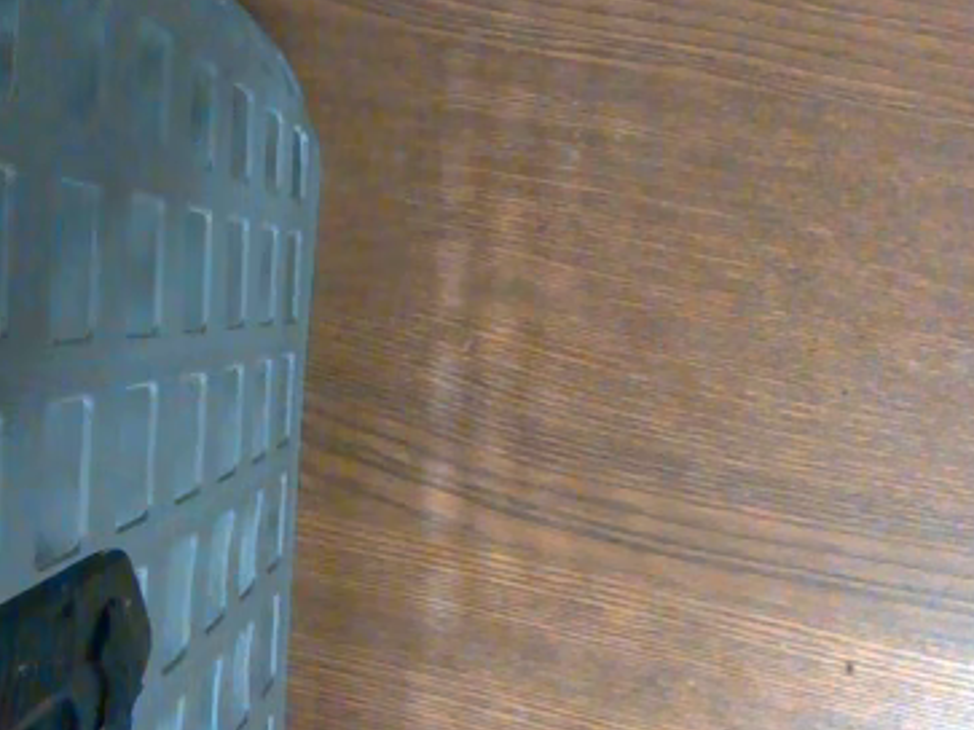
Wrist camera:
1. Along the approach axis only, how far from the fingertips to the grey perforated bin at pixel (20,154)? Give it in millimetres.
62 millimetres more.
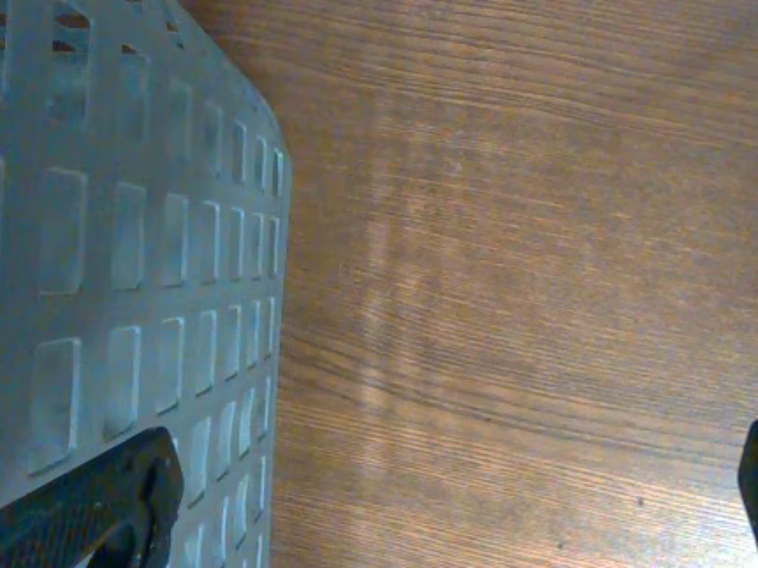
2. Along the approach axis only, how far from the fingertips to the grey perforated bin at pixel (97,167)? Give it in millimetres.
56 millimetres more.
